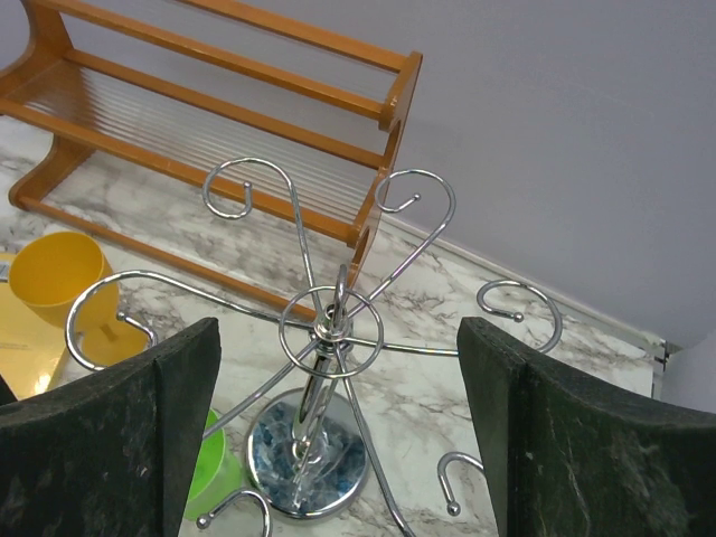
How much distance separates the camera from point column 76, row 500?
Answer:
around 7.2 cm
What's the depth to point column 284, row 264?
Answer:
around 64.2 cm
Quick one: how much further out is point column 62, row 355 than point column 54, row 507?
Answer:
around 44.8 cm
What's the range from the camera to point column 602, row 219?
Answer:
around 56.8 cm
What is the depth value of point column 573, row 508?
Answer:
around 7.5 cm
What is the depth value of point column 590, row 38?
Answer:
around 43.1 cm
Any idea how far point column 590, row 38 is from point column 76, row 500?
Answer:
around 52.5 cm
